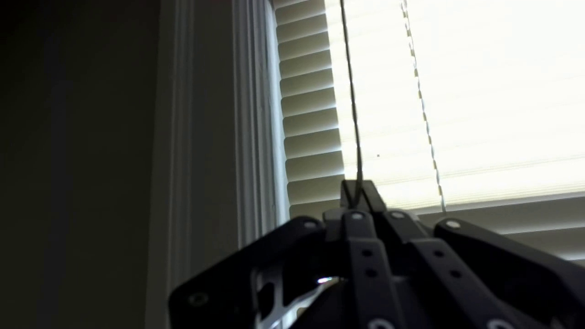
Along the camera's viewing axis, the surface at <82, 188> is 36.1cm out.
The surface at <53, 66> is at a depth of 41.4cm.
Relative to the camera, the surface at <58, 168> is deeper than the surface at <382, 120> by 6.9cm.
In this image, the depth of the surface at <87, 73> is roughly 39.6cm.
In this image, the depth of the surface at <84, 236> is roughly 34.5cm.
